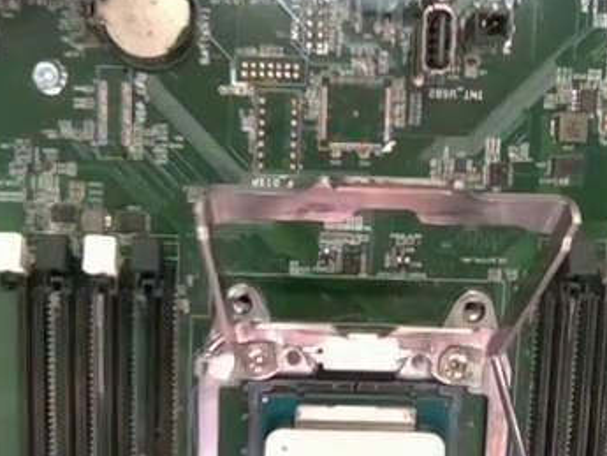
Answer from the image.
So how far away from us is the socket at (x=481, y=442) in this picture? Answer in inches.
6.7 inches.
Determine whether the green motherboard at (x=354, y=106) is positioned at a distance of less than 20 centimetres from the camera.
Yes.
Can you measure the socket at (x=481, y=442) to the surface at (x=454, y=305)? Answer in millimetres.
35 millimetres.
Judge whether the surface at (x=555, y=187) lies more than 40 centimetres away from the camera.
No.
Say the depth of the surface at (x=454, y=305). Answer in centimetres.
16.9 centimetres.
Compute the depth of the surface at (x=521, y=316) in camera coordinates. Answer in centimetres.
17.0 centimetres.
